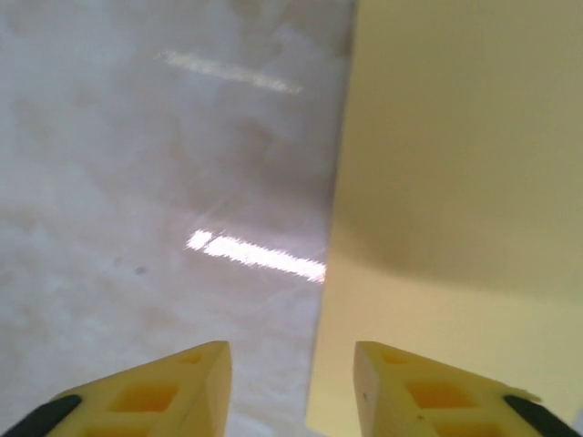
1. How much distance separates the camera from pixel 168,164, in centimetres? No need to be exact.
12 cm
2. What distance is there between pixel 235,249 and pixel 71,15, in centimetres? No need to be exact.
9 cm
3. What's the spatial distance between pixel 44,227 and pixel 227,320, in centimetres? No need to be exact.
8 cm
4. Would pixel 44,227 be more than 6 cm from the camera in this shot? Answer yes or no.
yes
5. If I'm looking through this camera, how far away is pixel 235,249, in centimetres? No need to be exact.
13 cm
6. Roughly how far is pixel 168,164 from pixel 470,50 in the actual scene, in centimetres? No need to be exact.
10 cm
7. Give me the depth of pixel 227,320. Give it in centimetres. No need to be exact.
14 cm
